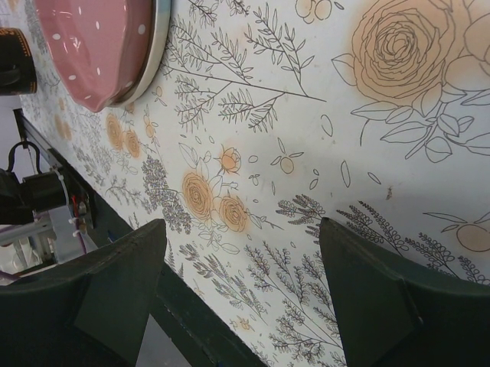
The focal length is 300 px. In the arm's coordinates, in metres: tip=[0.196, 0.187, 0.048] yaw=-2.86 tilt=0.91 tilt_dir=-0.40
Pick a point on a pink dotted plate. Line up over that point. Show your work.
Pink dotted plate: pixel (97, 40)
Where the gripper would land: (288, 204)
Error right in the image ≈ -0.183 m
Error up in the image ≈ 0.100 m
Image right, in the arm's axes = (cos(yaw), sin(yaw)) = (cos(-2.86), sin(-2.86)) = (-0.961, -0.278)
Image up, in the arm's axes = (-sin(yaw), cos(yaw)) = (0.278, -0.961)
Move = error right * image right + error up * image up = -0.183 * (-0.961, -0.278) + 0.100 * (0.278, -0.961) = (0.204, -0.045) m
New position = tip + move = (0.196, 0.187) + (0.204, -0.045) = (0.400, 0.142) m
Length of the move = sqrt(0.204^2 + (-0.045)^2) = 0.209 m
Lined up to begin with (within 0.02 m)? 0.209 >= 0.02, so no
